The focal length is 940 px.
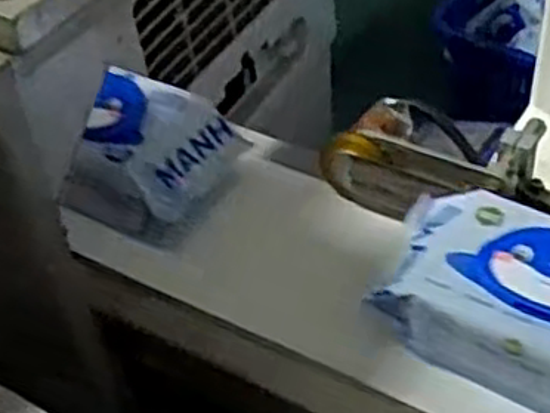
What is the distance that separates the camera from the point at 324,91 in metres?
1.644

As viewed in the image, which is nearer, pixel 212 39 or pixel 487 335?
pixel 487 335

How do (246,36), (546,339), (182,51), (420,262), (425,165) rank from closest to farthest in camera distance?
(546,339) < (420,262) < (425,165) < (182,51) < (246,36)

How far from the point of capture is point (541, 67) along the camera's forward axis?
2.828ft

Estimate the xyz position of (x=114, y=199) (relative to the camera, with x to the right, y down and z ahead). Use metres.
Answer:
(-0.116, -0.005, 0.688)

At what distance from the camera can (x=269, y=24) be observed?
4.829ft

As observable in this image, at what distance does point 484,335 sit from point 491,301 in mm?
21

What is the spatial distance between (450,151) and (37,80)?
0.340m

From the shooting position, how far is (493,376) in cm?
56.7

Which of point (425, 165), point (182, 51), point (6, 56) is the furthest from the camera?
point (182, 51)

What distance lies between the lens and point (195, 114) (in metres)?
0.728

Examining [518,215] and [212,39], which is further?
[212,39]

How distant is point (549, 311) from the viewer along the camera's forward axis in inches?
21.68

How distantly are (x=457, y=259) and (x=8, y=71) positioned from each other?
286 millimetres

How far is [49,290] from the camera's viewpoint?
0.580 m

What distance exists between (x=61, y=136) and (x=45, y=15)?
0.309ft

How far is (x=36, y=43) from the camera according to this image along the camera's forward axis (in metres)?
0.472

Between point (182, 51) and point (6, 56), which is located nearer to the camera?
point (6, 56)

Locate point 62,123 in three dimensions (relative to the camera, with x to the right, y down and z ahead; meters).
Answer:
(-0.121, -0.047, 0.542)

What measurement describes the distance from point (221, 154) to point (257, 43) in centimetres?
75.3

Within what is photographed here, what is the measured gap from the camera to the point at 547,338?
546 millimetres

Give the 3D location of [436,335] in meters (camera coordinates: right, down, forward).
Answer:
(0.103, 0.082, 0.591)

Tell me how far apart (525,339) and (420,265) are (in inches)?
3.42
